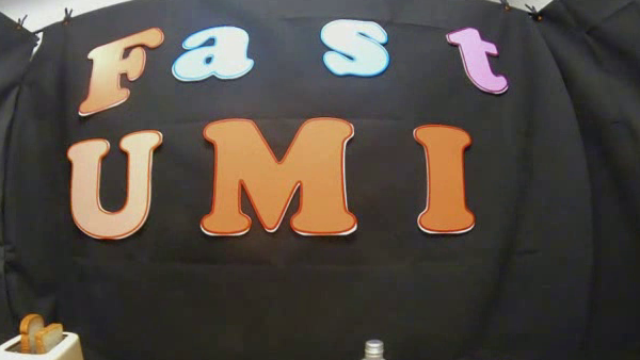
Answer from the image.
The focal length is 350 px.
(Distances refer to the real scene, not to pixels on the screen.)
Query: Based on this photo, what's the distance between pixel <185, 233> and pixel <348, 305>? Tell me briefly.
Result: The estimated distance from pixel <348, 305> to pixel <185, 233> is 42.9 cm.
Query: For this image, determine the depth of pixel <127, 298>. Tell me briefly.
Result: The scene depth at pixel <127, 298> is 72.0 cm.
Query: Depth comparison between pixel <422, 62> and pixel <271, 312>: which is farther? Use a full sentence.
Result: Out of pixel <422, 62> and pixel <271, 312>, the one further from the camera is pixel <422, 62>.
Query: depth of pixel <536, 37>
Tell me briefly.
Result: The photo places pixel <536, 37> at a depth of 105.0 cm.
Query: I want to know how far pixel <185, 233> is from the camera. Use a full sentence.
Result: From where the picture was taken, pixel <185, 233> is about 77.0 cm away.
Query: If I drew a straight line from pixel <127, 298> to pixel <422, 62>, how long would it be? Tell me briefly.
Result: The estimated distance from pixel <422, 62> to pixel <127, 298> is 109.5 cm.
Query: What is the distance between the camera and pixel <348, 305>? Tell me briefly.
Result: By my estimate, pixel <348, 305> is 74.9 cm from the camera.
